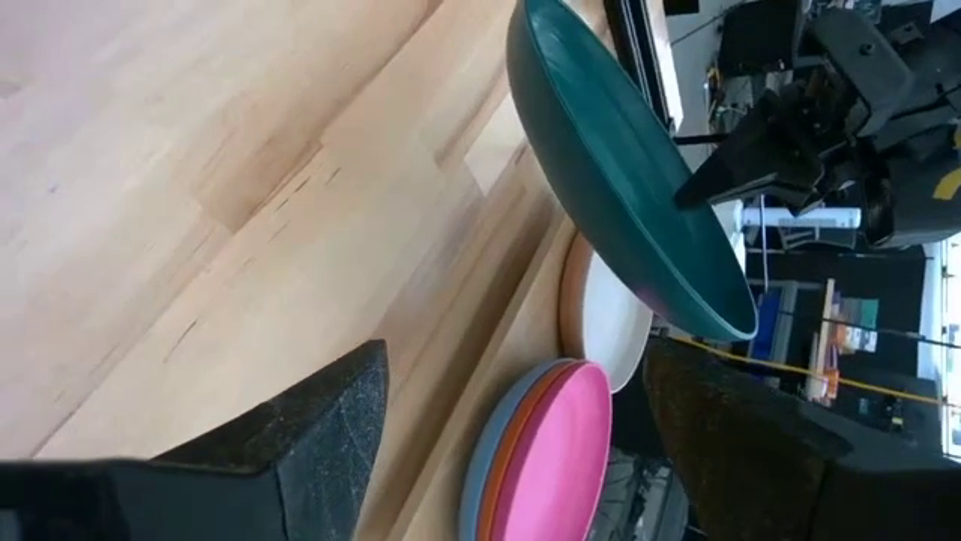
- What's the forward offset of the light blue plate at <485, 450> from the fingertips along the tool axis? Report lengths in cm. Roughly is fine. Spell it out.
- Sixteen centimetres
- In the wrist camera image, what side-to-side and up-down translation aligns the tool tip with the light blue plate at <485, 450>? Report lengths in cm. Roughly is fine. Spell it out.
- Left by one centimetre, down by sixteen centimetres
